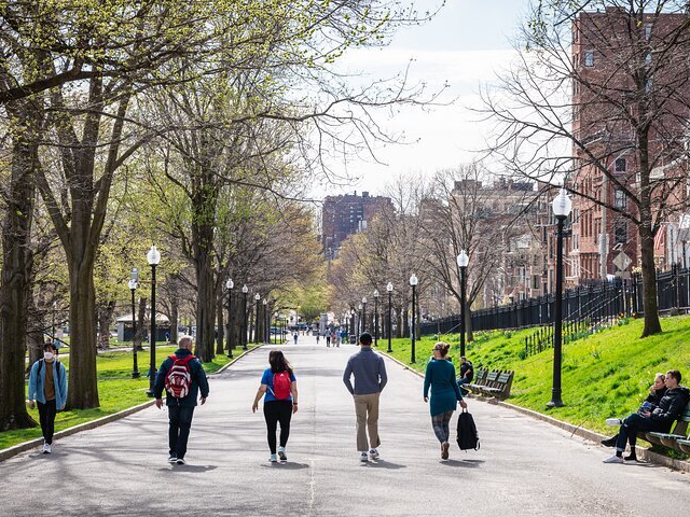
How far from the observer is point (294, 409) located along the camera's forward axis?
14.8 m

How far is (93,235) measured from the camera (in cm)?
2688

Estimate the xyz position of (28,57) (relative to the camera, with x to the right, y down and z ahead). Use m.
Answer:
(-4.28, -2.72, 14.76)

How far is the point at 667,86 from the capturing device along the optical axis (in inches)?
575

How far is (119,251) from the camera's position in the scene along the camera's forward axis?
5267 cm

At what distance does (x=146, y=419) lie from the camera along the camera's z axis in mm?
24706

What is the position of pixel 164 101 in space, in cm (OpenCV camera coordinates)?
(-330, -286, 1990)

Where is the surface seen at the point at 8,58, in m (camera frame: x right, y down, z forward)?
(-5.19, -3.08, 16.80)

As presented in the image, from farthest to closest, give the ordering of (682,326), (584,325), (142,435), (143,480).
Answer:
(584,325) → (682,326) → (142,435) → (143,480)

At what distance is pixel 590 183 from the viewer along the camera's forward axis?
6120 centimetres

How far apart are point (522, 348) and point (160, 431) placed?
65.6ft

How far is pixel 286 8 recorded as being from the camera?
15644 millimetres

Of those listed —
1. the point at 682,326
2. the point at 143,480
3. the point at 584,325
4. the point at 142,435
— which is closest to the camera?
the point at 143,480

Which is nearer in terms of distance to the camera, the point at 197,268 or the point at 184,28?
the point at 184,28

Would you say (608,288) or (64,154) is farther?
(608,288)

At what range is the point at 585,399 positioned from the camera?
2282 cm

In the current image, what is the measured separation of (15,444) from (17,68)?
642 cm

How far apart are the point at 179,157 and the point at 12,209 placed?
16.6 meters

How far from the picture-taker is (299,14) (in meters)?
15.5

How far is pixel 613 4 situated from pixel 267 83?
13.6 metres

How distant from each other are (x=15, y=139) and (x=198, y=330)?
35965 millimetres

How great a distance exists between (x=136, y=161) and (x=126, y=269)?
53.3 feet

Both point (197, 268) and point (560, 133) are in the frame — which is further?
point (197, 268)
